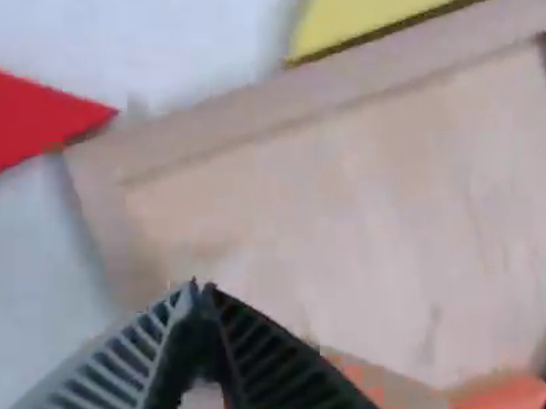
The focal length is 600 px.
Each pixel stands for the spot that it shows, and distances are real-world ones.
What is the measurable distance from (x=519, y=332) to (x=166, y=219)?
0.086 meters

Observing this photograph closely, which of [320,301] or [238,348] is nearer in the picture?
[238,348]

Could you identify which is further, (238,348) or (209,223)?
(209,223)

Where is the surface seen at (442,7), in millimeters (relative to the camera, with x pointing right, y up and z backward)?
(37, 43, -133)

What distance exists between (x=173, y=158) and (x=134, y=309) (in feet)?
0.116

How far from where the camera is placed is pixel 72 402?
0.299 feet

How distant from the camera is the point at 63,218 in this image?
0.432 feet

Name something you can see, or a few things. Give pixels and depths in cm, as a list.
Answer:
- tray (341,95): 13.0 cm

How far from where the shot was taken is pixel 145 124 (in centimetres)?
13.0

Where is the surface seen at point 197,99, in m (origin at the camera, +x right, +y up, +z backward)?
(-0.017, 0.023, -0.133)

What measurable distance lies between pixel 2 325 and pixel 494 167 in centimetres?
11.6

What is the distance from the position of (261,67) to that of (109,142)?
0.123ft

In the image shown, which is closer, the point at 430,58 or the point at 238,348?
the point at 238,348

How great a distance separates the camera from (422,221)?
140 mm

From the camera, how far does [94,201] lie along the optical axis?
132 mm

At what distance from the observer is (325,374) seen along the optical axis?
0.330ft

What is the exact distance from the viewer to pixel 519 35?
13.3 cm

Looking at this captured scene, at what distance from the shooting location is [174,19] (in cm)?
13.1
